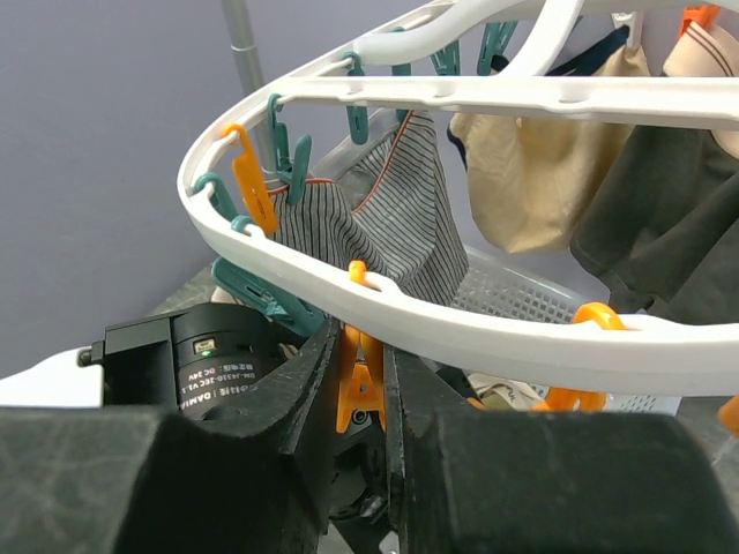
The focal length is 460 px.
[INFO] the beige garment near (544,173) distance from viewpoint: 0.496 m
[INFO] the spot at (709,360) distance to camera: 0.093 m
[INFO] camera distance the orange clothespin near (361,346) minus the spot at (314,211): -0.158 m
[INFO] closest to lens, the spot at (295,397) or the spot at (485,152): the spot at (295,397)
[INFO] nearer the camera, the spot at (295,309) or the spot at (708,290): the spot at (295,309)
